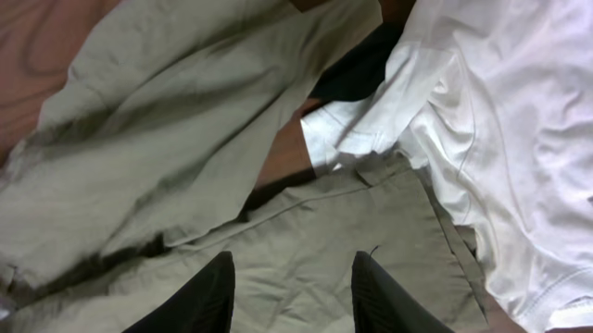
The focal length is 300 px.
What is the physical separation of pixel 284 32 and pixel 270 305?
26.9 centimetres

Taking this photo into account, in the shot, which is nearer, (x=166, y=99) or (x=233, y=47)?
(x=233, y=47)

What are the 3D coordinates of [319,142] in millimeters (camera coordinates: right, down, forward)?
(22, -19, 265)

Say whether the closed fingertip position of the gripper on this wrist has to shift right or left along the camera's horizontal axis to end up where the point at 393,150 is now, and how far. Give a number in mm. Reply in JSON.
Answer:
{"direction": "right", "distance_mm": 81}

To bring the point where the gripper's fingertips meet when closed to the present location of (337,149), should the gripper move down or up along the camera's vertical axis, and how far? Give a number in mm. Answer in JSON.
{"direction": "up", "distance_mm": 48}

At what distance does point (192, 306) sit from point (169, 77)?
0.27 metres

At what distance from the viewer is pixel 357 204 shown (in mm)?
278

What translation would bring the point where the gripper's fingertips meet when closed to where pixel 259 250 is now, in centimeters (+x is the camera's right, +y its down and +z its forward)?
(-3.4, 5.3, 21.3)

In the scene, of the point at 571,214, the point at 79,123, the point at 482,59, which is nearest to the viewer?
the point at 482,59

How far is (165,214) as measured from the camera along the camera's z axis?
313 mm

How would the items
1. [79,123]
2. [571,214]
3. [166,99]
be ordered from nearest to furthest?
[571,214]
[166,99]
[79,123]

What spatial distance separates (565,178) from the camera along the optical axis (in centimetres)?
22.4

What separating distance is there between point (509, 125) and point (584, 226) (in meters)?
0.10

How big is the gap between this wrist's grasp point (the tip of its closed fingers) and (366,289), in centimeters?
2.6

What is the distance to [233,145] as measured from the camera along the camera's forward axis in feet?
0.91

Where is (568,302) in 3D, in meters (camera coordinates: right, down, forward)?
(0.224, 0.113, 0.243)

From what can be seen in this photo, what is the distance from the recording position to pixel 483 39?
0.20m

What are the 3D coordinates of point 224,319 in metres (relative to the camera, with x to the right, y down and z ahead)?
(-0.020, 0.044, 0.085)

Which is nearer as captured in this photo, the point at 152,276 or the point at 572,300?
the point at 572,300

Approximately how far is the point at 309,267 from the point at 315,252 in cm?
1.9

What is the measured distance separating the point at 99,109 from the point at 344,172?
264 mm

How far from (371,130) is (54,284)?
1.392 feet

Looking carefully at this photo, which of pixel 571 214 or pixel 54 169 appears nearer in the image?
pixel 571 214

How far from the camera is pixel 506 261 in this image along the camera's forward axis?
9.60 inches

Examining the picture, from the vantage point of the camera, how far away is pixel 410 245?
0.893 feet

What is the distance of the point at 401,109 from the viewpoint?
0.732 ft

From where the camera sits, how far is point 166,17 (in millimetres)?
288
